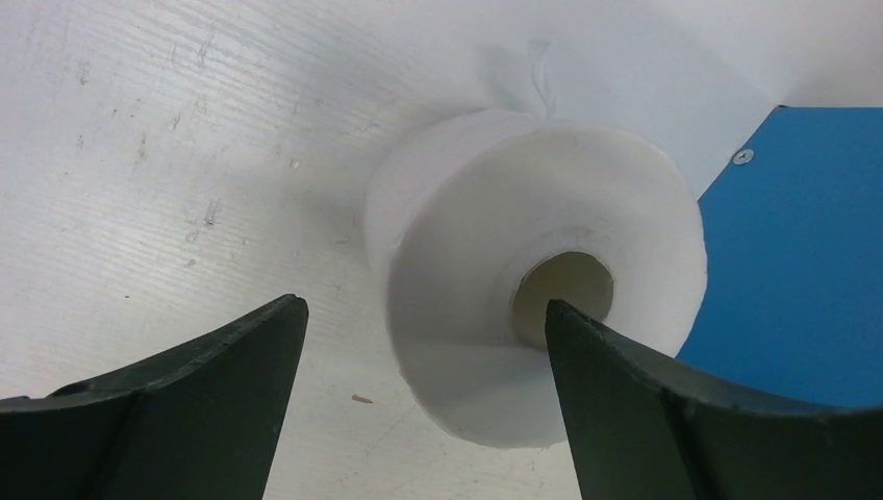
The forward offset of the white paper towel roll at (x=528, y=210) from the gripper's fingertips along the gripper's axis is 1 cm.
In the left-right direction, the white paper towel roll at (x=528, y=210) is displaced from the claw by 3 cm right.
